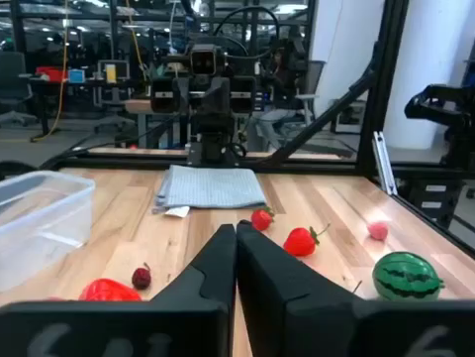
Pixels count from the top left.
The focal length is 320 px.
Reading this image like a line of English text, which would you reach first, the strawberry seen at x=301, y=243 or the small red fruit seen at x=142, y=272?
A: the strawberry
B: the small red fruit
=> B: the small red fruit
In a left-right flipped copy of this image, is the small red fruit seen at x=142, y=272 to the right or left of the gripper?
A: left
B: right
=> B: right
